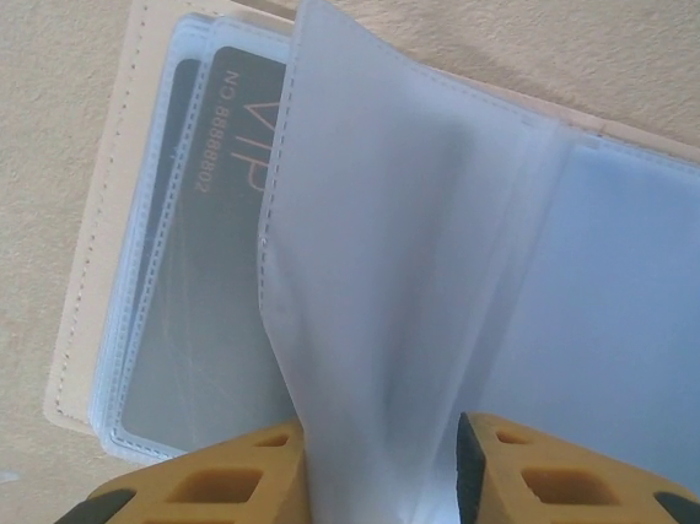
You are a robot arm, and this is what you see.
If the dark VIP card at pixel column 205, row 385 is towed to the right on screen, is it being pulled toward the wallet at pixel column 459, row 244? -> yes
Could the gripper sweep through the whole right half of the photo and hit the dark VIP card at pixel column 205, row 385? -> no
